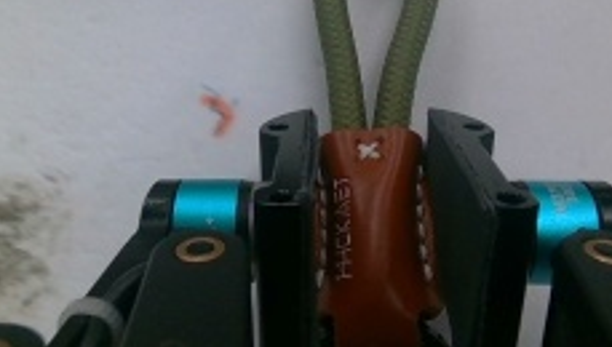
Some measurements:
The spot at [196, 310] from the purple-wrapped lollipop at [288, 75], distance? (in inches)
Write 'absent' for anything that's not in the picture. absent
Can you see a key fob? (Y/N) Y
